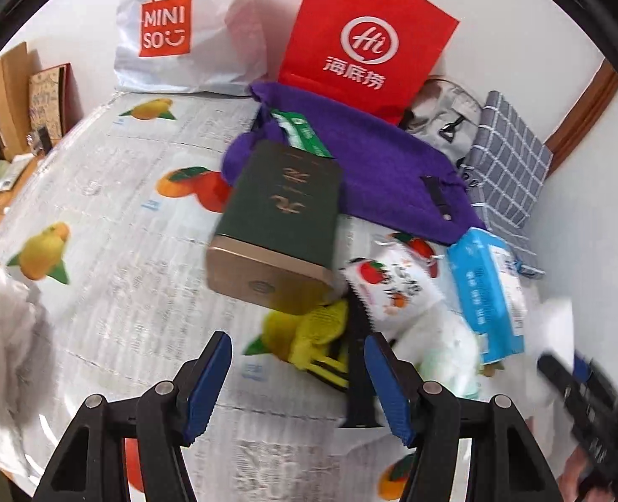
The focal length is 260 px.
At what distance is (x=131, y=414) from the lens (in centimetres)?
5.7

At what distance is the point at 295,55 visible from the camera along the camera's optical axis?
0.321 meters

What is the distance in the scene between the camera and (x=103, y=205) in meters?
0.186

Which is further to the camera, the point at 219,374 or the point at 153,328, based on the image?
the point at 153,328

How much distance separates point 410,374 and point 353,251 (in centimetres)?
18.2

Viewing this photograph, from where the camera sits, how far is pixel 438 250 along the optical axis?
0.308 m

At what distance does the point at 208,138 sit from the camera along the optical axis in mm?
275

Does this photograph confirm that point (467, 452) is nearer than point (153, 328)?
No

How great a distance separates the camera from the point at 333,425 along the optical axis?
15.9cm

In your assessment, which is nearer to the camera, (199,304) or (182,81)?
(199,304)

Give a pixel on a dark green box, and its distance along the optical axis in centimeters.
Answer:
(281, 218), 16.4 centimeters

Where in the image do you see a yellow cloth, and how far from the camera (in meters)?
(306,331), 0.174 meters

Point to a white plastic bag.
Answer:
(184, 33)

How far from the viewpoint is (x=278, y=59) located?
1.170 feet

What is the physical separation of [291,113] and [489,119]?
0.338m

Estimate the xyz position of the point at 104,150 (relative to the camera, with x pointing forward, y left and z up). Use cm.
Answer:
(21.6, 23.6, 12.4)

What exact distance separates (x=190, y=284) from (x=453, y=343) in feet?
0.702

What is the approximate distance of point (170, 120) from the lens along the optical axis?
272mm

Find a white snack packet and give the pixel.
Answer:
[391,285]

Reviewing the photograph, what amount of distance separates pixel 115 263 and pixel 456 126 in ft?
1.784

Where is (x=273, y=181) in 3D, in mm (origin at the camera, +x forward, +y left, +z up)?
(179, 25, 49)
